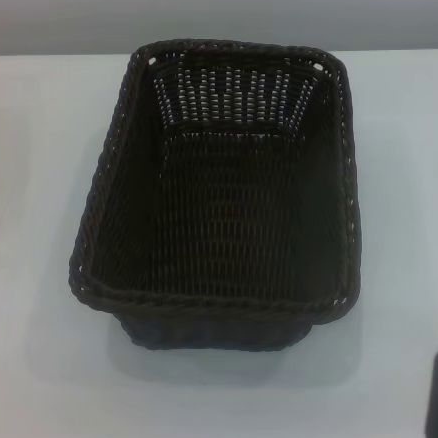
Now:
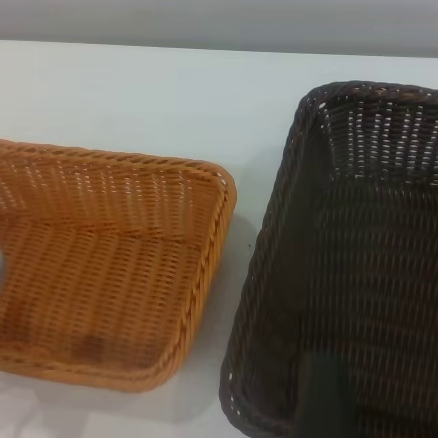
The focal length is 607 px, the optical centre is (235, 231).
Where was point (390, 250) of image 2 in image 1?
[227, 187]
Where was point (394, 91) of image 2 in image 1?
[212, 46]
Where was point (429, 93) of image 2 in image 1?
[241, 46]
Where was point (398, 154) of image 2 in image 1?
[226, 108]
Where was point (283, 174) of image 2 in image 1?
[120, 109]
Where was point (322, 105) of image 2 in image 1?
[152, 60]
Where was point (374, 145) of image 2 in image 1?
[204, 101]
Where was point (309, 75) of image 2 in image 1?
hidden
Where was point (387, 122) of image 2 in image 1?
[212, 76]
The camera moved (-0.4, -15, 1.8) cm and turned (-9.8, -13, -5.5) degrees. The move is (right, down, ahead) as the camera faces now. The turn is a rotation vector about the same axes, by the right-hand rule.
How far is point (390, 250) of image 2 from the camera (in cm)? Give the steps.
In image 1: (227, 187)
Lens distortion: small
With the camera's turn undone = (227, 187) rotated by (9.8, 13, 5.5) degrees = (378, 84)
Shift in y = 84 - 250 = -166 px
Pixels from centre = 84 - 231 = -147 px
Depth = (focal length × move down - pixels from centre × move ahead) / shift = (607 × (-15) - (-147) × 1.8) / (-166) = (-9105 - (-264.6)) / (-166) = -8840.4 / (-166) = 53.3 cm
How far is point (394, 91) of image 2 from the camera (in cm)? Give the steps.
In image 1: (212, 46)
Lens distortion: small
With the camera's turn undone = (212, 46) rotated by (9.8, 13, 5.5) degrees = (380, -75)
Shift in y = -75 - 91 = -166 px
Pixels from centre = -75 - 231 = -306 px
Depth = (focal length × move down - pixels from centre × move ahead) / shift = (607 × (-15) - (-306) × 1.8) / (-166) = (-9105 - (-550.8)) / (-166) = -8554.2 / (-166) = 51.5 cm
